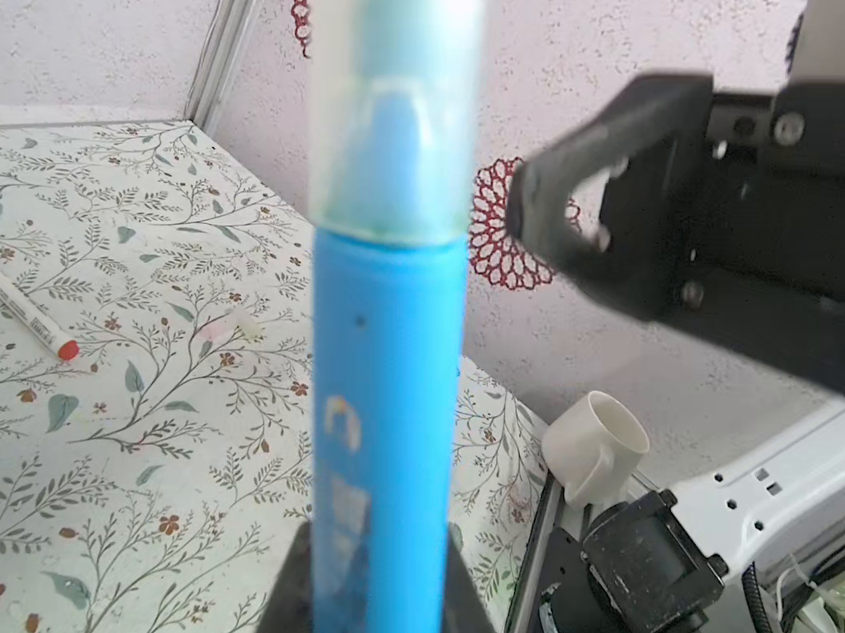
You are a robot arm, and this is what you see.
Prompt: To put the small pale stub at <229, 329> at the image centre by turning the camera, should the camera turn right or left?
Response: left

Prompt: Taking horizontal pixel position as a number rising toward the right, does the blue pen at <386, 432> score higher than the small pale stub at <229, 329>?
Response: yes

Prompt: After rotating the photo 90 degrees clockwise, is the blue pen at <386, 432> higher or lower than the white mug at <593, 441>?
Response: higher

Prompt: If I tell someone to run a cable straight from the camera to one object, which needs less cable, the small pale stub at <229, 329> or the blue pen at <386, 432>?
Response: the blue pen

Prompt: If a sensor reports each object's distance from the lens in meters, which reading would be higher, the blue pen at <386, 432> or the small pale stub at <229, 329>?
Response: the small pale stub

